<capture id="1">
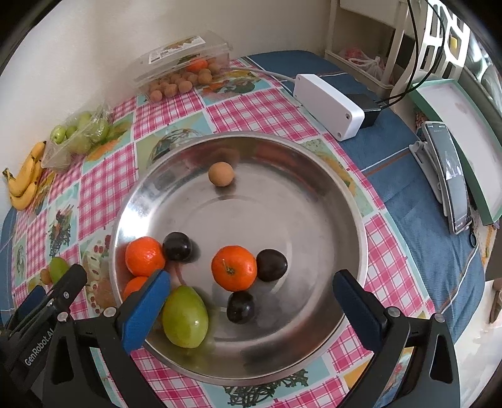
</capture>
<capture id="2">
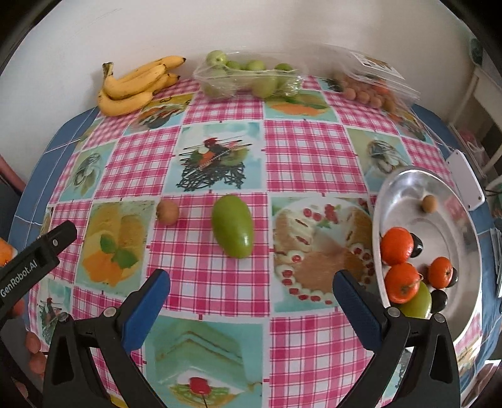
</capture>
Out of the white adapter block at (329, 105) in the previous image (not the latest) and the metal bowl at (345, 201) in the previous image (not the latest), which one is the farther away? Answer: white adapter block
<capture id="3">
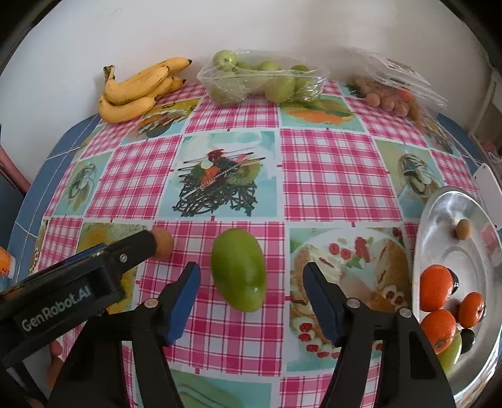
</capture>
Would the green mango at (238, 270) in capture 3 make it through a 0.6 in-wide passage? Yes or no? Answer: no
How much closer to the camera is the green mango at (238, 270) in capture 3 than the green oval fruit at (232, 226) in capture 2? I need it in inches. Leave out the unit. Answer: 1.7
